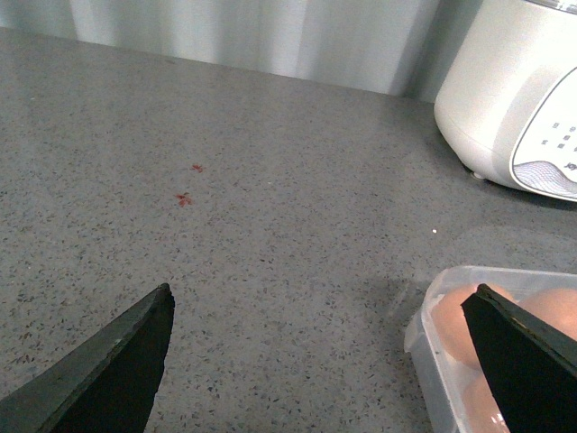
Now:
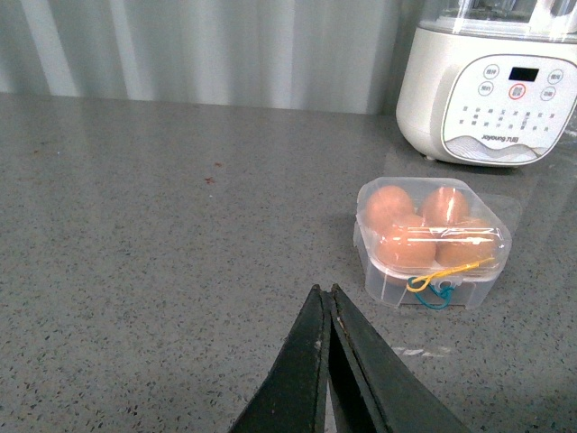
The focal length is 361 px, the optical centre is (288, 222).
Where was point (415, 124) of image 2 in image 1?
[468, 130]
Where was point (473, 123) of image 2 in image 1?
[560, 146]
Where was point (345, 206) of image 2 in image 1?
[383, 261]
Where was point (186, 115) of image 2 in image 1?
[157, 74]
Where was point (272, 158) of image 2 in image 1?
[274, 160]
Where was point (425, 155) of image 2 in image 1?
[473, 172]
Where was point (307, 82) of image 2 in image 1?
[320, 46]
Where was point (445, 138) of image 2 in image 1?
[515, 161]
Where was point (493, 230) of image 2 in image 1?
out of view
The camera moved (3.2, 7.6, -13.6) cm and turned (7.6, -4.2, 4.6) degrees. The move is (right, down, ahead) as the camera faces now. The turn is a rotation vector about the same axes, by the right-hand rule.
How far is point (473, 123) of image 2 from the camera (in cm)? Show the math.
Match in image 1: (560, 146)
Lens distortion: small
Corrected for the turn = (560, 146) rotated by (-7.6, 4.2, -4.6) degrees = (591, 169)
Shift in x = 591 - 473 = 118 px
Pixels from centre = 591 - 288 = 303 px
Depth = (focal length * move right - pixels from centre * move ahead) / shift = (361 * 3.2 - 303 * (-13.6)) / 118 = (1155.2 - (-4120.8)) / 118 = 5276 / 118 = 44.7 cm
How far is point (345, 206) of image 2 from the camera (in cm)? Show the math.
Match in image 1: (383, 261)
Lens distortion: small
Corrected for the turn = (383, 261) rotated by (-7.6, 4.2, -4.6) degrees = (419, 303)
Shift in y = 303 - 206 = 97 px
Pixels from centre = 303 - 222 = 81 px
Depth = (focal length * move down - pixels from centre * move ahead) / shift = (361 * 7.6 - 81 * (-13.6)) / 97 = (2743.6 - (-1101.6)) / 97 = 3845.2 / 97 = 39.6 cm
